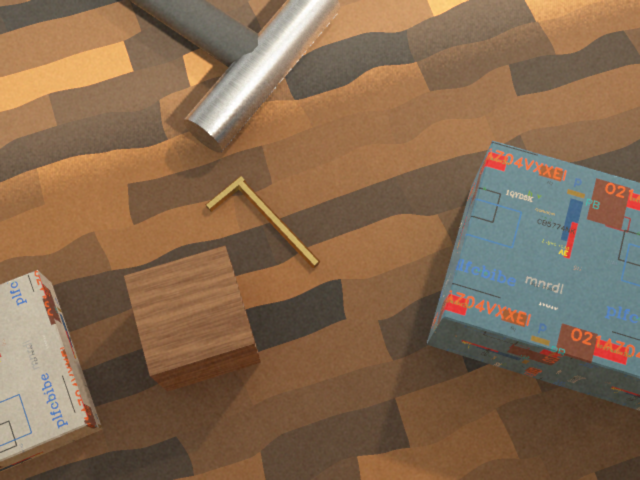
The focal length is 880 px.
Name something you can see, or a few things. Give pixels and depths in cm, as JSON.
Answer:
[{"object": "hex key", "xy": [266, 214], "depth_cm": 47.9}]

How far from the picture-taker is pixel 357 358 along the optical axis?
45.9cm

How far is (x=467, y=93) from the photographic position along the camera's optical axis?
507 mm

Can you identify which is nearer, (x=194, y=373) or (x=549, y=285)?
(x=549, y=285)

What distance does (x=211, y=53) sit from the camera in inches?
19.64

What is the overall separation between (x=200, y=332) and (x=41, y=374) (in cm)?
8.5

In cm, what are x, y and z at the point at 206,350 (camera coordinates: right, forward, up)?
(-5.3, 41.0, -5.1)

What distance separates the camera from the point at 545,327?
40.0cm

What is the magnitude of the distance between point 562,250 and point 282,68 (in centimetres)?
18.5

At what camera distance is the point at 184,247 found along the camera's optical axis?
47.8 centimetres

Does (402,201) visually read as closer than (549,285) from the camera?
No

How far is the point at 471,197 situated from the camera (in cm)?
45.7

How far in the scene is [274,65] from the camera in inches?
19.14

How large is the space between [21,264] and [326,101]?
0.626 feet

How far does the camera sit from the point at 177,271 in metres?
0.422

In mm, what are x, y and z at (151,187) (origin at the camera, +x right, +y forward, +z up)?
(-93, 489, 29)

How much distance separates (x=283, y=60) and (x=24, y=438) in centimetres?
23.9

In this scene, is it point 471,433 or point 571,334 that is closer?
point 571,334
